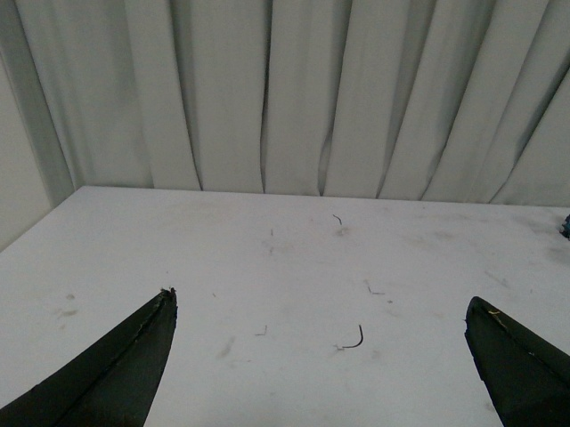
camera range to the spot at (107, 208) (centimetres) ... 64.7
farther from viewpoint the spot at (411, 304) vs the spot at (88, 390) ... spot at (411, 304)
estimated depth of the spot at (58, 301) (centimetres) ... 45.0
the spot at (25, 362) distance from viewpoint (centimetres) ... 37.3
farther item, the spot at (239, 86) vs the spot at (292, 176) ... spot at (292, 176)
